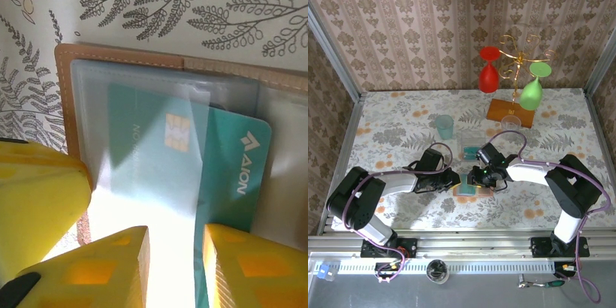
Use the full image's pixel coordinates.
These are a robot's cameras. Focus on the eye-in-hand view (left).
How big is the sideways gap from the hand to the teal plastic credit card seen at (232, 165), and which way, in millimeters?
Right 15 mm.
